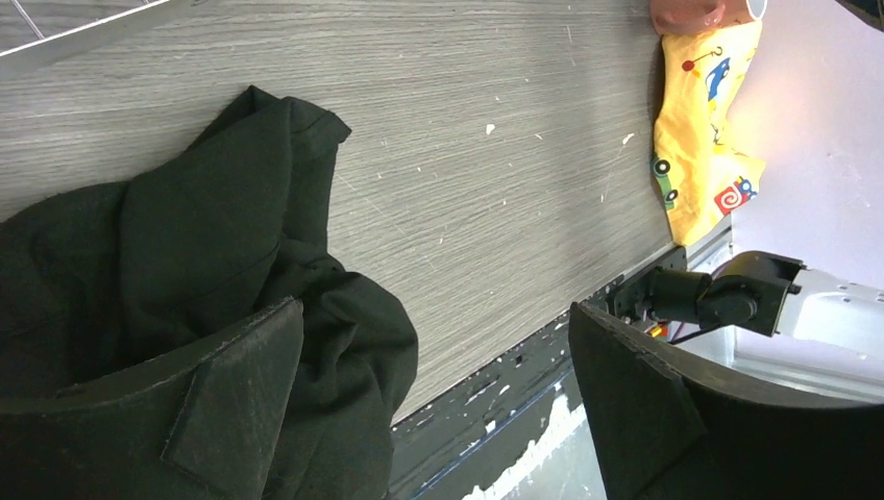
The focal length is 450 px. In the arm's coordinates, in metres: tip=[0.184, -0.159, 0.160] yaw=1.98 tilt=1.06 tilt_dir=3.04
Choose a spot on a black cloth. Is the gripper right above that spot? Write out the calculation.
Black cloth: pixel (209, 240)
Going straight down, the gripper lands at: (303, 286)
Gap right in the picture ≈ -0.047 m
Gap up in the picture ≈ 0.023 m
Picture right, in the arm's axes = (cos(yaw), sin(yaw)) = (cos(1.98), sin(1.98)) = (-0.398, 0.917)
Picture up, in the arm's axes = (-sin(yaw), cos(yaw)) = (-0.917, -0.398)
Move = gap right × picture right + gap up × picture up = -0.047 × (-0.398, 0.917) + 0.023 × (-0.917, -0.398) = (-0.002, -0.052) m
Target = tip + move = (0.184, -0.159) + (-0.002, -0.052) = (0.182, -0.211) m
Length of the move = √((-0.002)² + (-0.052)²) = 0.052 m
Lined up (within 0.02 m)? 0.052 ≥ 0.02, so no
